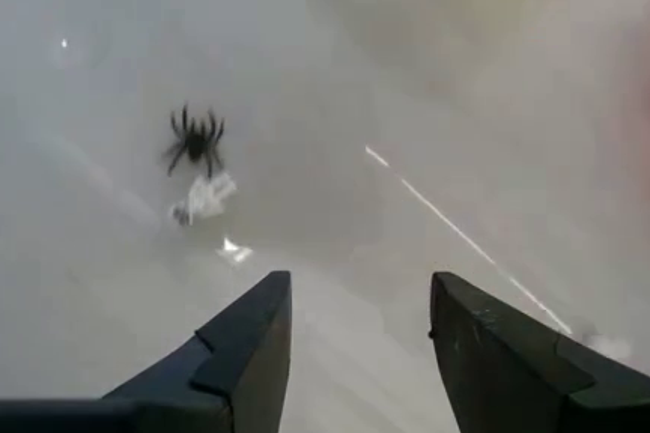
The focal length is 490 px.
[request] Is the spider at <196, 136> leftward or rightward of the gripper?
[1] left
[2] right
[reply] [1] left
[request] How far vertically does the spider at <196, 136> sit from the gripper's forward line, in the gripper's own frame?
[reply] up 0.4 inches
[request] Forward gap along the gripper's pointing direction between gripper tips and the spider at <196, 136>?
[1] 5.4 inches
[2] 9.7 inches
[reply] [1] 5.4 inches
